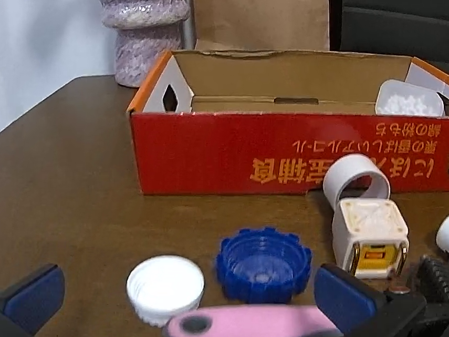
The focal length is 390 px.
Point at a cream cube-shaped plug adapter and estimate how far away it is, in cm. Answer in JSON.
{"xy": [369, 235], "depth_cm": 20.5}
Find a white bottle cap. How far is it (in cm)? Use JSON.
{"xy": [165, 289], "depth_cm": 20.1}
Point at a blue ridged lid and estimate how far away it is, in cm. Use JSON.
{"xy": [263, 264], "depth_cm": 21.8}
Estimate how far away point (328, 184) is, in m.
0.270
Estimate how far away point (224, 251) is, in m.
0.220
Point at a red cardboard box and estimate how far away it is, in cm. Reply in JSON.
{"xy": [298, 156], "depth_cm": 28.5}
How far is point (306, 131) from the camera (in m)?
0.273
